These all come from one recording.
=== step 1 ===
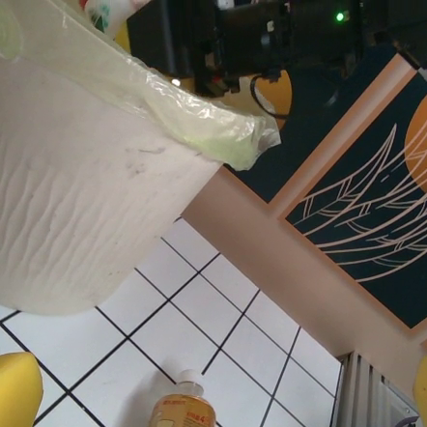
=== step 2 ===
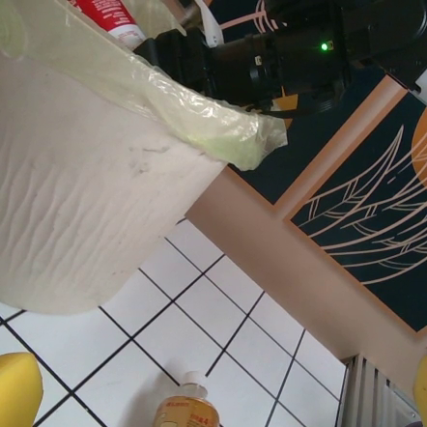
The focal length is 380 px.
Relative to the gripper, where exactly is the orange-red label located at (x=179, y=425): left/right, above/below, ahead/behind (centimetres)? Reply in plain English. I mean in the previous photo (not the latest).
That's 4.2 cm to the left, 24.3 cm down and 16.8 cm forward.
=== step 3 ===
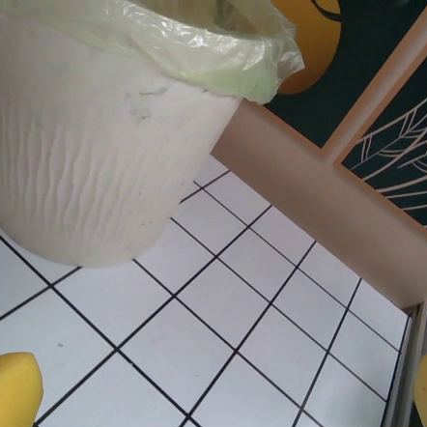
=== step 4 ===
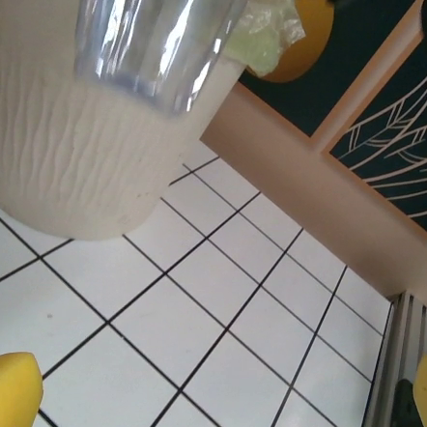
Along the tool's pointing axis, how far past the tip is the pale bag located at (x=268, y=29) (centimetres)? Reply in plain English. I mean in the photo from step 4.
The pale bag located at (x=268, y=29) is 24.3 cm ahead.
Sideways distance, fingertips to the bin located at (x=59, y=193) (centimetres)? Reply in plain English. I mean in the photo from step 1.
Roughly 13.3 cm to the left.
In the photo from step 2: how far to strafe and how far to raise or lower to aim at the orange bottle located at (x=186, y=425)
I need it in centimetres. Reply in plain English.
I'd say 3.5 cm to the left and 24.3 cm down.
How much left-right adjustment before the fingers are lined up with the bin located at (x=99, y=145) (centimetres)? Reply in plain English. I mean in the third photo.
Just about 9.9 cm to the left.
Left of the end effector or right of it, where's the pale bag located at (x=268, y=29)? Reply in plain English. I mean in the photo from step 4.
I'm going with right.
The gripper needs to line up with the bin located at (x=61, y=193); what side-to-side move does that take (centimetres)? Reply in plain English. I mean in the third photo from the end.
It's 13.2 cm to the left.
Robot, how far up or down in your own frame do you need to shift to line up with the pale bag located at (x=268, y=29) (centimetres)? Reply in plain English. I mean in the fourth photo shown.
8.3 cm up in the tool frame.
